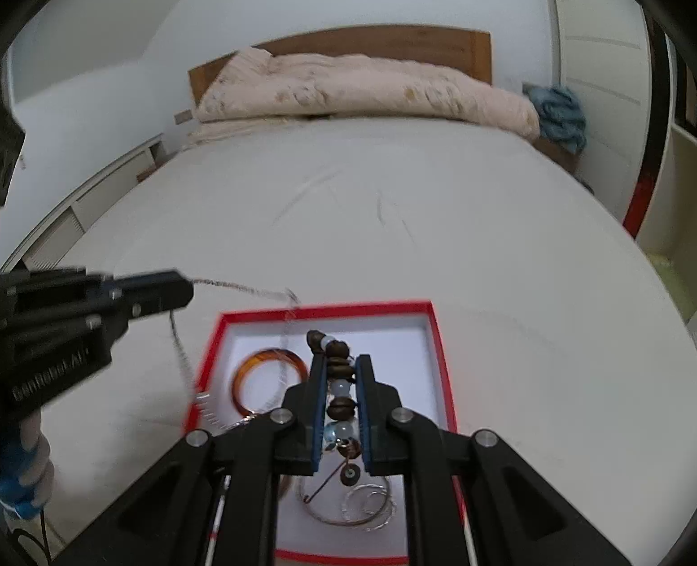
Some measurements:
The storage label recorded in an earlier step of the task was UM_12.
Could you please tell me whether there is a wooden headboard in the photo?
Yes, there is a wooden headboard at the far end of the bed.
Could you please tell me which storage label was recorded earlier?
UM_12
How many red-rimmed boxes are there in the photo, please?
There is one red-rimmed box.
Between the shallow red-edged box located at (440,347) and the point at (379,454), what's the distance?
The distance of the shallow red-edged box located at (440,347) from the point at (379,454) is about 16.0 centimeters.
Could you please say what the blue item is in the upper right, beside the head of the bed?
A crumpled piece of blue fabric
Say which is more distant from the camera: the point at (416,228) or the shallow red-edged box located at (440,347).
Seen from the camera, of the point at (416,228) and the shallow red-edged box located at (440,347) the further one is the point at (416,228).
